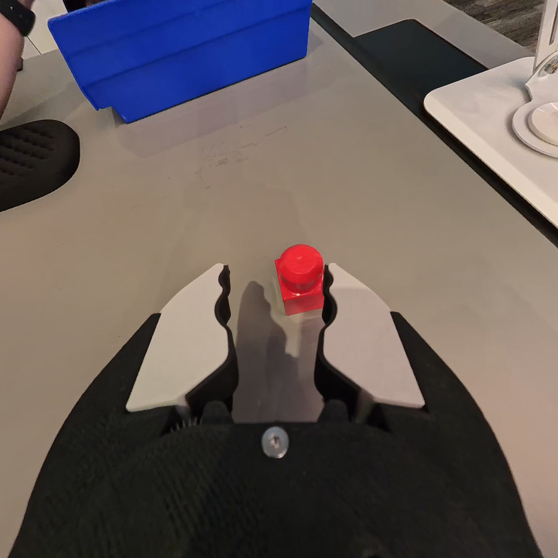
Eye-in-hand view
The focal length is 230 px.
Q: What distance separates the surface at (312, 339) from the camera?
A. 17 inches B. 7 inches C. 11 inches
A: B
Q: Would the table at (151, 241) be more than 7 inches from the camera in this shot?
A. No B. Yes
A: B
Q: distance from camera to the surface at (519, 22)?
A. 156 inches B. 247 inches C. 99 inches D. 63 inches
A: D
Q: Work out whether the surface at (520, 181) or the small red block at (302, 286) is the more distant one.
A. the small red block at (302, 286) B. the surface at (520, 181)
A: B
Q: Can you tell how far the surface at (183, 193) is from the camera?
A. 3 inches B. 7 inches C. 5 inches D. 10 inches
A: D
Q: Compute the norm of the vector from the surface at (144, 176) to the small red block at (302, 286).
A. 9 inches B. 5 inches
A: A
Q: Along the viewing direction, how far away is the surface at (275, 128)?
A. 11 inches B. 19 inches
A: A
